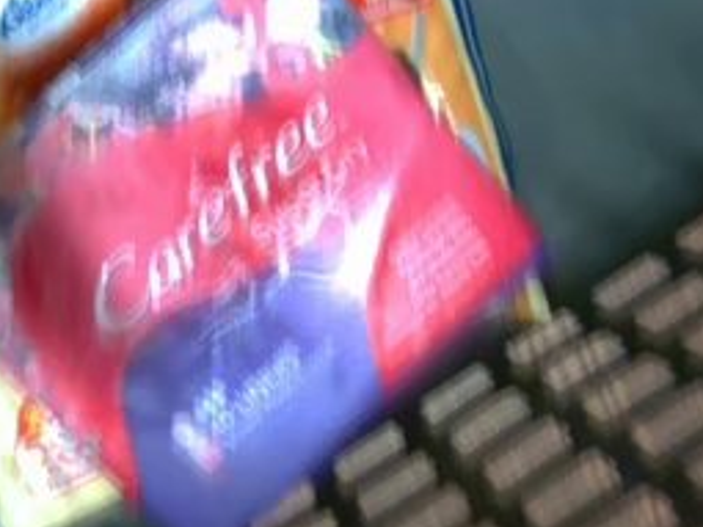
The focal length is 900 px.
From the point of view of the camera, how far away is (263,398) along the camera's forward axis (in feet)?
0.743

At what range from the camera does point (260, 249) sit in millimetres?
222

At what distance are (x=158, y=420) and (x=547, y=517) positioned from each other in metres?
0.113

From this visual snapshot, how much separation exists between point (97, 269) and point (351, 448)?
0.480 ft

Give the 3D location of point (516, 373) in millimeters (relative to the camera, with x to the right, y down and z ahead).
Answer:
(55, 38, 322)

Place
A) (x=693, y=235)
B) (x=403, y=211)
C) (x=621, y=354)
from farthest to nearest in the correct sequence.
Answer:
(x=693, y=235) > (x=621, y=354) > (x=403, y=211)

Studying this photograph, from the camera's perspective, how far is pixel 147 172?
0.213m

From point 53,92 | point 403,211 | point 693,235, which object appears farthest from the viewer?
point 693,235

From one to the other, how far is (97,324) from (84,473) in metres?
0.098

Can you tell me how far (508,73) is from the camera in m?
0.335

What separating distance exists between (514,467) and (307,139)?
124 mm

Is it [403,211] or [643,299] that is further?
[643,299]

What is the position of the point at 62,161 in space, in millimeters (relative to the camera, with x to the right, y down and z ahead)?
(-69, -25, 207)

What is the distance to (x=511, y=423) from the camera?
0.982ft

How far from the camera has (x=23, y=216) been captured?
206 millimetres

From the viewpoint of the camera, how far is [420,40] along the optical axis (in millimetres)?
294

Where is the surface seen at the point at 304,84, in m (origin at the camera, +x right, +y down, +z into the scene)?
(-0.012, -0.044, 0.224)

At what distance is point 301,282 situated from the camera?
226mm

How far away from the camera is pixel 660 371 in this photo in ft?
0.957

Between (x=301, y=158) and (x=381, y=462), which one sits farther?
(x=381, y=462)

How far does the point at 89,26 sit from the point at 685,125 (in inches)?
9.03

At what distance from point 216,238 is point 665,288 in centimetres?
17.7

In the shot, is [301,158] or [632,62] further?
[632,62]
